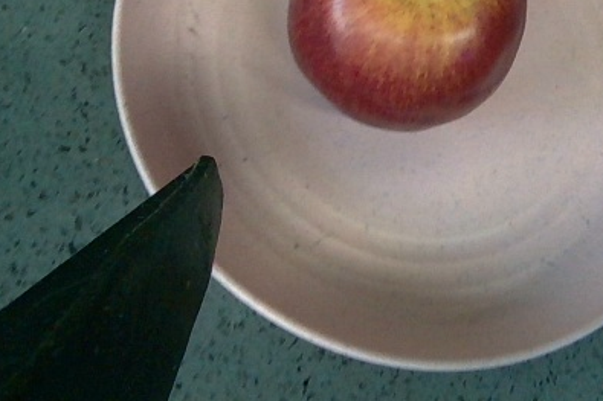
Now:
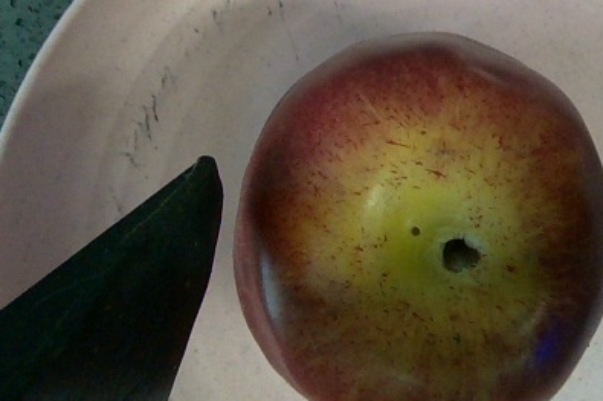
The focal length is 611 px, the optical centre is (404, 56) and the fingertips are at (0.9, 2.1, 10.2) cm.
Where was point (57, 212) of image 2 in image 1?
[158, 8]
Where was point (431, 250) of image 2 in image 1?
out of view
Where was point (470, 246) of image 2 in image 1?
out of view
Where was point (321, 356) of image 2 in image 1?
[355, 26]
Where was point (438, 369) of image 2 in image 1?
[421, 31]
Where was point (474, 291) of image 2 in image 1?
out of view
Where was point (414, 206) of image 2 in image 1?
out of view
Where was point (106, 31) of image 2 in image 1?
out of view
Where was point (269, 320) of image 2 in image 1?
[323, 11]
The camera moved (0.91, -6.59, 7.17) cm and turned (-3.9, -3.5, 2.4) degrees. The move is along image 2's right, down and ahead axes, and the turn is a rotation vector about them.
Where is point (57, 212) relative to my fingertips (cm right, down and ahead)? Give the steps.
In image 1: (158, 8)
Lens distortion: small
Corrected for the turn = (158, 8) rotated by (3.9, 3.5, -2.4) degrees = (196, -23)
Shift in y = -23 − 212 = -235 px
Pixels from centre = -23 − 56 = -79 px
Depth = (focal length × move down − pixels from centre × move ahead) ÷ shift = (611 × (-6.59) − (-79) × 7.17) ÷ (-235) = (-4026.49 − (-566.43)) ÷ (-235) = -3460.06 ÷ (-235) = 14.7 cm
Right of the camera ≈ -8.5 cm
Down from the camera ≈ 3.8 cm
Offset = (right, down, depth) − fingertips = (-8.5, 3.8, 14.7) − (0.9, 2.1, 10.2) = (-9.4, 1.7, 4.5) cm
Between the fingers? no
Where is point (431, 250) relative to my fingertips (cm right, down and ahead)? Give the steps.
In image 1: out of view, so can't triangulate
Depth ≈ 9.7 cm
Right of the camera = (x − centre x) × depth ÷ focal length = (431 − 404) × 9.7 ÷ 611 = 0.4 cm
Down from the camera = (y − centre y) × depth ÷ focal length = (250 − 56) × 9.7 ÷ 611 = 3.1 cm
Offset = (right, down, depth) − fingertips = (0.4, 3.1, 9.7) − (0.9, 2.1, 10.2) = (-0.5, 1.0, -0.5) cm
Between the fingers? yes
